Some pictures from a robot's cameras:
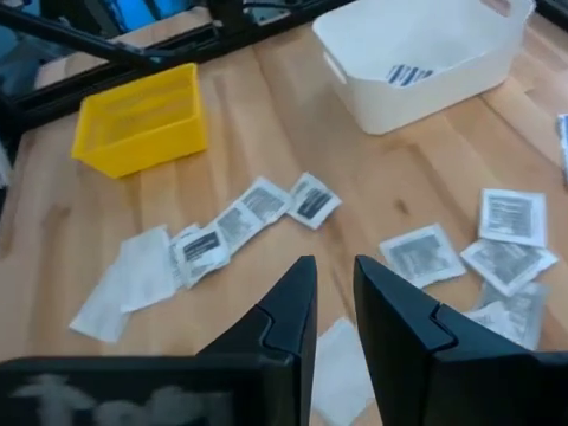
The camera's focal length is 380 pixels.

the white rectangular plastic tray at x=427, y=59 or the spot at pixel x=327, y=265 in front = spot at pixel x=327, y=265
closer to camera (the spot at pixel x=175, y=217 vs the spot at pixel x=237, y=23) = spot at pixel x=175, y=217
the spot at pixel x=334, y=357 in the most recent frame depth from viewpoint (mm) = 297
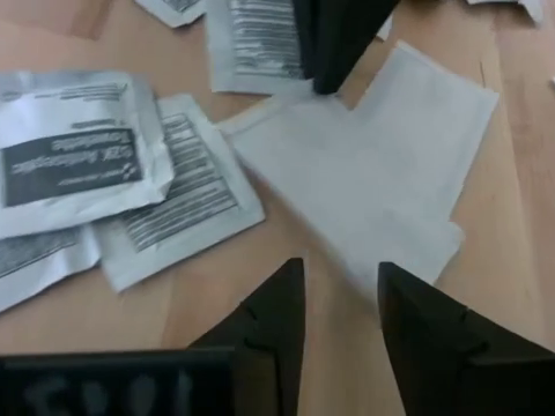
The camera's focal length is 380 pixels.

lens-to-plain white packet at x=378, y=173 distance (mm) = 142
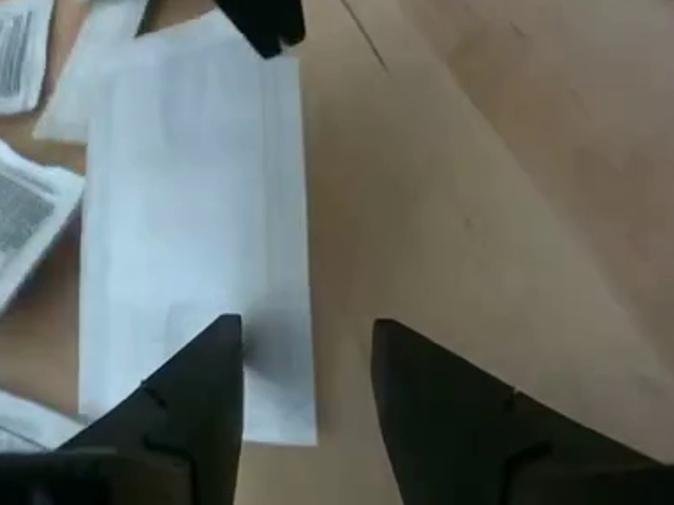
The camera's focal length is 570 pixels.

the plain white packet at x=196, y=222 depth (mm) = 121
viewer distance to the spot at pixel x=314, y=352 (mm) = 114
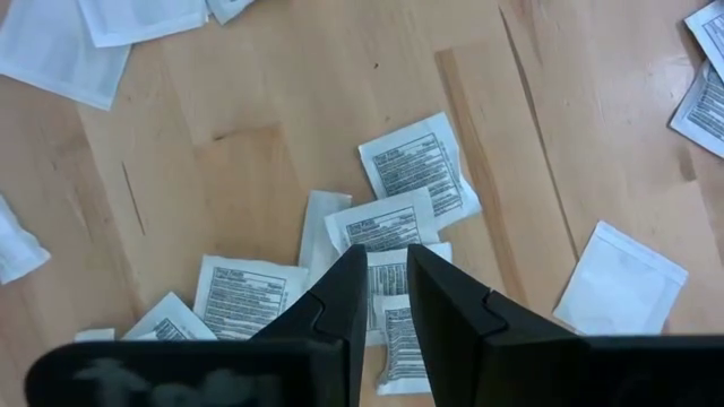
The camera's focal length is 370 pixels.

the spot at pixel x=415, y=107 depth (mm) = 192
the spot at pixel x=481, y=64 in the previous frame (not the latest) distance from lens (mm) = 131
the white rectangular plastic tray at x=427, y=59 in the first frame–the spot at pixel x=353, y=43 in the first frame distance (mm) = 94
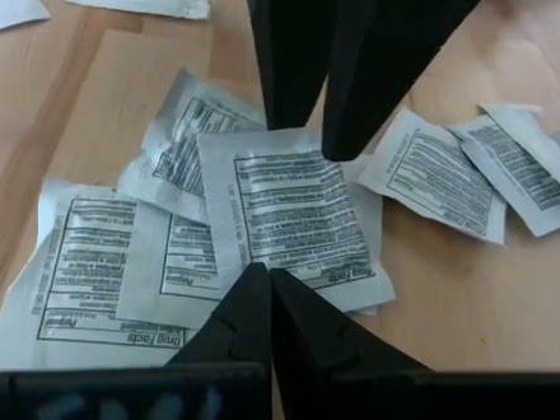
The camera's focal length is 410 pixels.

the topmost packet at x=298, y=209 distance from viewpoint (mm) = 123
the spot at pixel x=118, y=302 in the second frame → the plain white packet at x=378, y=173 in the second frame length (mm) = 98
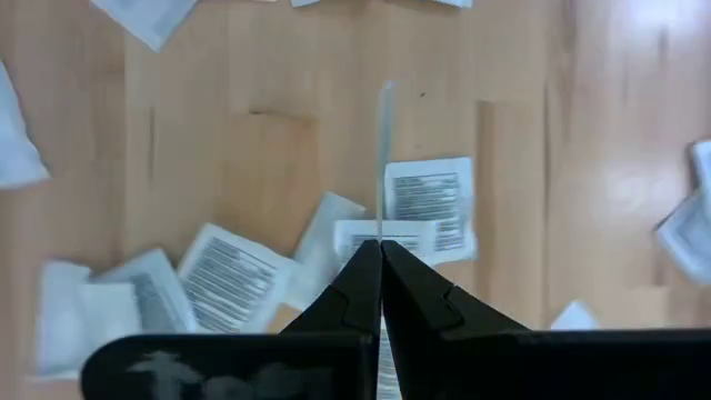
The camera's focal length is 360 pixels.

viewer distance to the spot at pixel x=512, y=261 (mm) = 204
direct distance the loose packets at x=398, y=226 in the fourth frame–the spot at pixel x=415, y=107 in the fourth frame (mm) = 62
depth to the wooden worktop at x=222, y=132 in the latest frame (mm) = 173
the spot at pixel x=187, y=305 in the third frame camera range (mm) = 118
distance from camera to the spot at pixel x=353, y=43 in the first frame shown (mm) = 457
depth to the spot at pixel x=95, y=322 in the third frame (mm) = 122
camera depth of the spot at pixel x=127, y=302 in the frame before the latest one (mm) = 99
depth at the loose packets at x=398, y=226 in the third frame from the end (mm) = 185
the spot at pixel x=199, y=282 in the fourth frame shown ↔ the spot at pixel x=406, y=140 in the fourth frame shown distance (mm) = 122
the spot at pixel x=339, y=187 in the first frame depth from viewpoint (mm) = 389
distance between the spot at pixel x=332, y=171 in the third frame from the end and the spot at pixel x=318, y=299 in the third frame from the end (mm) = 120
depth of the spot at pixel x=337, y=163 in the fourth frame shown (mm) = 187
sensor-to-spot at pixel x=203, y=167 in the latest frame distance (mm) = 172
